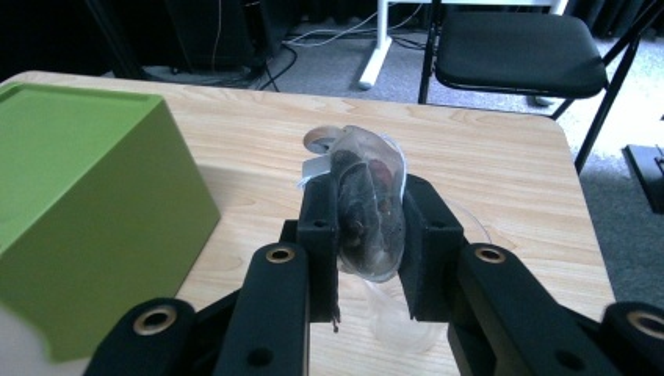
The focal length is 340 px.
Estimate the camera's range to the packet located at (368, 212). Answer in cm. The depth is 9.2 centimeters.
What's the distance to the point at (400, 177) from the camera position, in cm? Its depth is about 9.6 centimeters.
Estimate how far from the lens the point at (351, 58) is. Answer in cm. Around 176.7 centimeters.
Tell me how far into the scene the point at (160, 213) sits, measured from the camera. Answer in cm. Around 23.6 centimeters.
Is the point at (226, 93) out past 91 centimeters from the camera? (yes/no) no
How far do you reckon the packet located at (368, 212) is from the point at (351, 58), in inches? Roughly 71.2 inches in a straight line.
